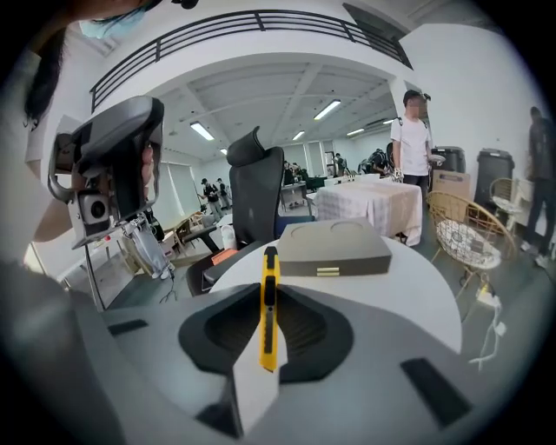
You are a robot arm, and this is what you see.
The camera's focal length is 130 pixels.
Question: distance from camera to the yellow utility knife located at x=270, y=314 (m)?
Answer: Approx. 0.098 metres

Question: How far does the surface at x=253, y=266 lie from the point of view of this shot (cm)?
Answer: Approx. 34.5 centimetres

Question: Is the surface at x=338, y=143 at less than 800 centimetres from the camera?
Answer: Yes

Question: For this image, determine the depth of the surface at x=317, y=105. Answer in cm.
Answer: Approx. 273.7 centimetres

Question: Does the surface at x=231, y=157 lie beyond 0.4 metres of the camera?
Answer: Yes

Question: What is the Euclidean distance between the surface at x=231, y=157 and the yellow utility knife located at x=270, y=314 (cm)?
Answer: Approx. 87.0 centimetres

